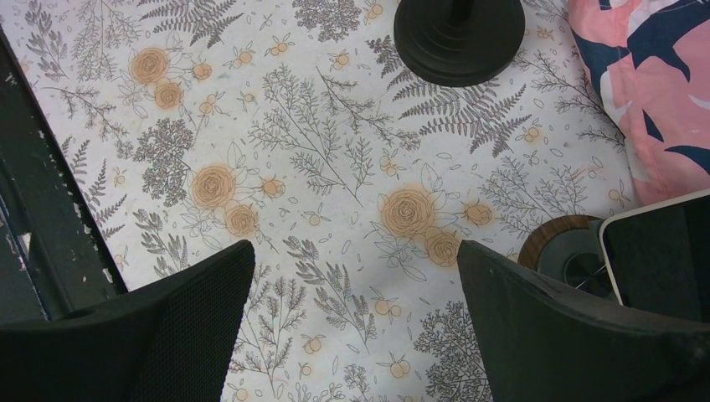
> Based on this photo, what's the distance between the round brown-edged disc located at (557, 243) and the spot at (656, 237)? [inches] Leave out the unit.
3.4
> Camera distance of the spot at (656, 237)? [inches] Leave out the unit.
7.2
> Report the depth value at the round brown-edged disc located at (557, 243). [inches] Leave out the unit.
10.6
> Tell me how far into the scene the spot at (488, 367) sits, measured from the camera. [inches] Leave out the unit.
4.7
